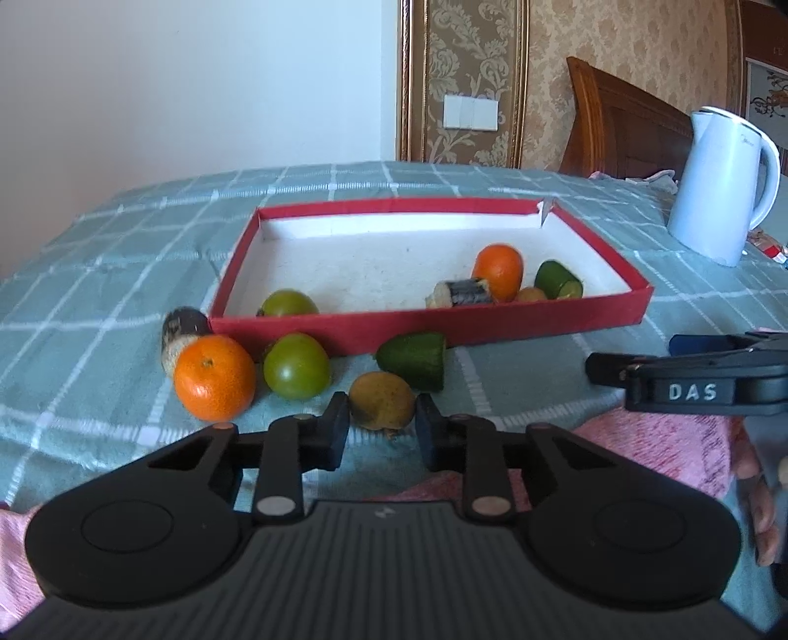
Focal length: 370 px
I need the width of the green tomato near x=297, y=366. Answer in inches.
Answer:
approx. 1.3 inches
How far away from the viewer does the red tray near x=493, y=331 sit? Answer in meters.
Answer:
approx. 0.210 meters
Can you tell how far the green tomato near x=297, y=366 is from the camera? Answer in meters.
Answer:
approx. 0.167 meters
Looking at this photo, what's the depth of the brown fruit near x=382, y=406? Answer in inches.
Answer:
approx. 5.6 inches
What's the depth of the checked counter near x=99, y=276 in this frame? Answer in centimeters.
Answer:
approx. 28.4 centimeters
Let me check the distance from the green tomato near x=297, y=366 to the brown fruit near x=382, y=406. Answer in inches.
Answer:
approx. 1.9 inches
